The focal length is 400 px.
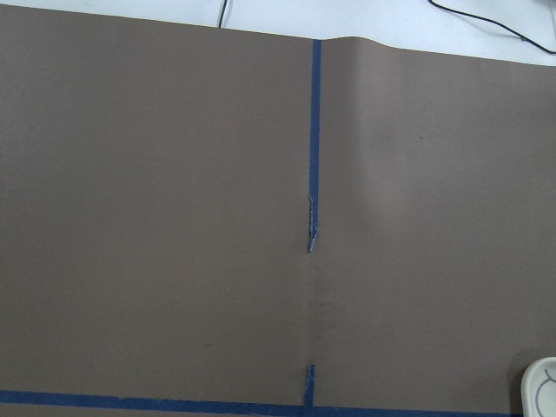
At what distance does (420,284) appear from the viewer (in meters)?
0.411

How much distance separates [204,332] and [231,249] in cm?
8.2

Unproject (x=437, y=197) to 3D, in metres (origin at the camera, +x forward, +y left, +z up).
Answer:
(0.440, -0.173, 0.014)

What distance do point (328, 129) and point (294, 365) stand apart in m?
0.251

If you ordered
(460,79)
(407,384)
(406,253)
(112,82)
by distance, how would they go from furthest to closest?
(460,79)
(112,82)
(406,253)
(407,384)

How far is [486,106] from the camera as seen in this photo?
0.478 metres

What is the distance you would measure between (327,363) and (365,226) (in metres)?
0.142

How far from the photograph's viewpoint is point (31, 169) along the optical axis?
41.0 centimetres

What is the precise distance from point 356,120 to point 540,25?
0.426 meters

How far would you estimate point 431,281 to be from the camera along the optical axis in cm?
41.3

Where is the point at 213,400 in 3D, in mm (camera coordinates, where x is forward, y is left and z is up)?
(365, 59, -171)

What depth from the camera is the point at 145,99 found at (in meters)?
0.443

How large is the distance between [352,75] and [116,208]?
11.89 inches

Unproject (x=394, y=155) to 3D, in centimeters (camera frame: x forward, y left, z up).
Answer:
(45.0, -13.0, 6.2)

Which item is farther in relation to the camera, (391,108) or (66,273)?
(391,108)

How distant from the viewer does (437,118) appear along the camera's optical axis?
468 mm

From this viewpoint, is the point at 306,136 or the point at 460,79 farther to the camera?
the point at 460,79

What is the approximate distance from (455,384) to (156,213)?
13.21 inches

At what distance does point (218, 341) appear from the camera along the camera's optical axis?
0.379 meters

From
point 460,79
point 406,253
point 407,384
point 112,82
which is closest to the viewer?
point 407,384

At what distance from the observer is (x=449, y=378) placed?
0.387m

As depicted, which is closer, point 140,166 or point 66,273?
point 66,273

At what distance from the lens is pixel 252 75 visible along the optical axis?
463mm
